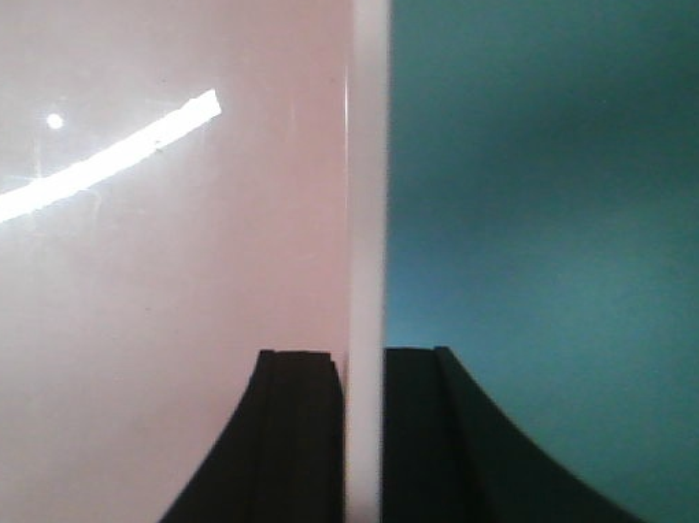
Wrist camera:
Can you tell how far pixel (x=370, y=19) is from the camera? Answer in a sentence.
Seen from the camera, pixel (x=370, y=19) lies at a depth of 10.0 cm.
Say the depth of pixel (x=221, y=362). Answer in a sentence.
The camera is separated from pixel (x=221, y=362) by 19.0 cm.
please estimate depth for pixel (x=178, y=44)
Answer in a sentence.
The depth of pixel (x=178, y=44) is 17.5 cm.
Looking at this photo, what's the depth of pixel (x=204, y=226)? Answer in a sentence.
The camera is separated from pixel (x=204, y=226) by 18.1 cm.
Is it more than 40 cm from the camera to pixel (x=285, y=47)? Reply YES or NO.
NO
please estimate depth for pixel (x=240, y=132)
Answer in a sentence.
The estimated depth of pixel (x=240, y=132) from the camera is 17.7 cm.
Estimate the distance between the camera and pixel (x=117, y=182). Answer in a sentence.
The z-distance from the camera to pixel (x=117, y=182) is 17.7 cm.
